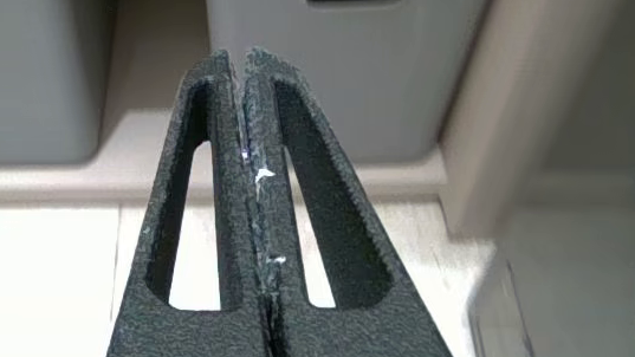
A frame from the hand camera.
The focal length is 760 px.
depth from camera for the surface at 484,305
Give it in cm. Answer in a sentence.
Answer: In camera coordinates, the surface at 484,305 has a depth of 77.6 cm.
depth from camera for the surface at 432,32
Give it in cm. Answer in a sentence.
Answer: In camera coordinates, the surface at 432,32 has a depth of 70.1 cm.
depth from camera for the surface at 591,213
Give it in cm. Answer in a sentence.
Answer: In camera coordinates, the surface at 591,213 has a depth of 55.3 cm.
